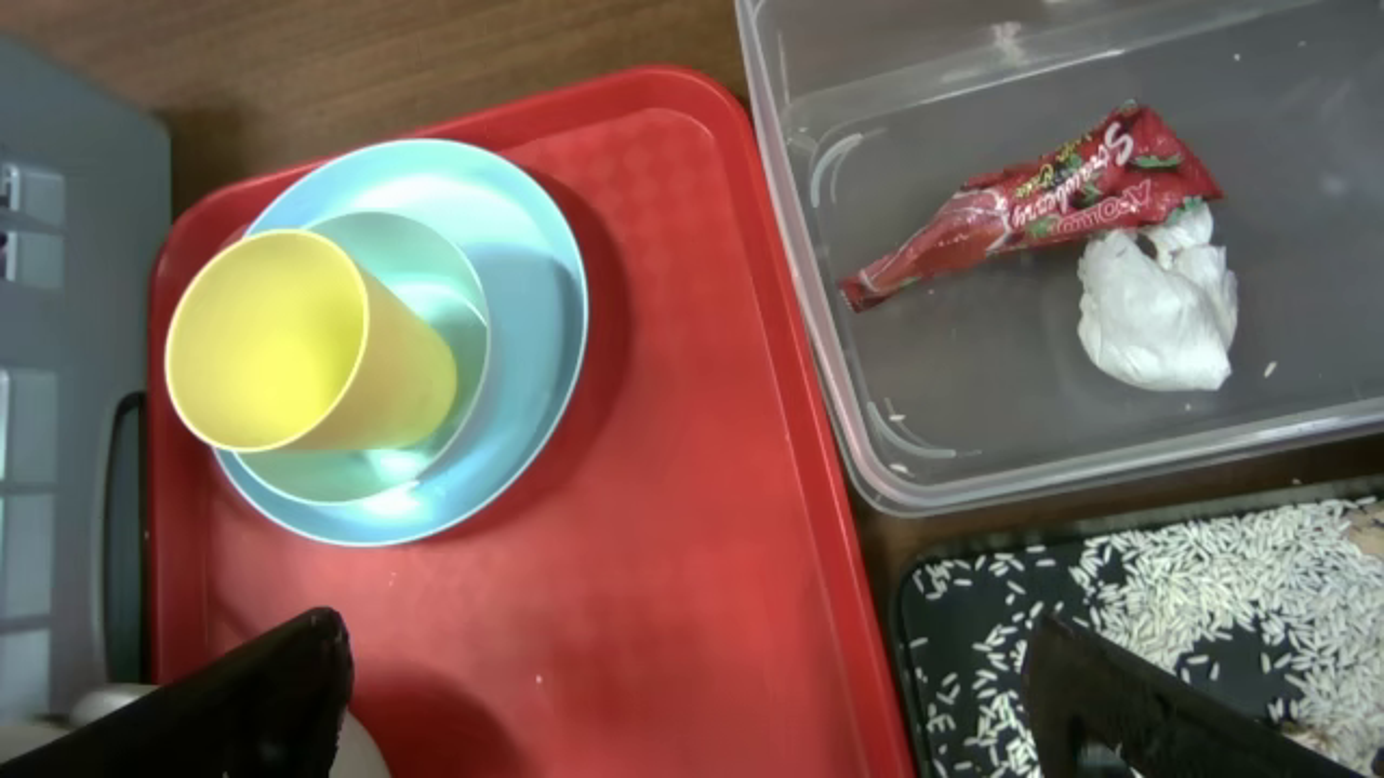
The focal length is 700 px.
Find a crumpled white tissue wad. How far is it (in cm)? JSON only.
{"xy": [1160, 303], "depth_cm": 23.1}
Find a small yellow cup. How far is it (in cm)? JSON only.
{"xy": [303, 344], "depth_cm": 25.5}
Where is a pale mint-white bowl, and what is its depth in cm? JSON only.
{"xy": [446, 273], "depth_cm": 30.6}
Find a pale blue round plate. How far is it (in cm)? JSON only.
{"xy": [539, 303], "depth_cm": 30.8}
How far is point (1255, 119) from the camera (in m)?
0.277
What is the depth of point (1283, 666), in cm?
23.4
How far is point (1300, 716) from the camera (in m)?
0.230
